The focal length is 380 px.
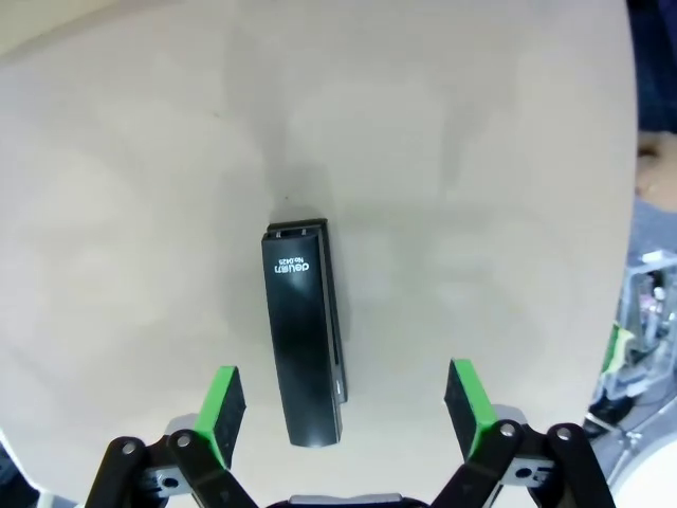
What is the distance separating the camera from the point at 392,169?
0.20m

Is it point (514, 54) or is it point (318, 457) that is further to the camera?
point (318, 457)

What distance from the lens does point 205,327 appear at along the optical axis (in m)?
0.23

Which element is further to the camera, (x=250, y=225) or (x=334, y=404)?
(x=250, y=225)

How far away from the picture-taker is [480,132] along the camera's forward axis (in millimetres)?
190

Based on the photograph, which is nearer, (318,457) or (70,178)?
(70,178)

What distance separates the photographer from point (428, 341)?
22.7 centimetres

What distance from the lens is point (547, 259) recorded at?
0.21 metres

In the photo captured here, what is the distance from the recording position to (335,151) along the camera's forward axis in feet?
0.64

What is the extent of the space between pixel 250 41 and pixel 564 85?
17.7 centimetres

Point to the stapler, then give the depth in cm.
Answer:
[302,329], 17.6 cm

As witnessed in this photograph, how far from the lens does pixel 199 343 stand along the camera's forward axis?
0.23 m

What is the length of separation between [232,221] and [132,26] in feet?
0.45

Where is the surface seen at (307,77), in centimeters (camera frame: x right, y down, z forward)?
(-1.7, -9.6, 18.4)

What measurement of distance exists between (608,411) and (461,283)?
1477 mm

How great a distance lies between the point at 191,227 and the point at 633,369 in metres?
1.55

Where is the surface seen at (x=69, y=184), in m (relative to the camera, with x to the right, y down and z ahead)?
(-0.175, -0.050, 0.203)

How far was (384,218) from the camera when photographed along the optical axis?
20.5 cm
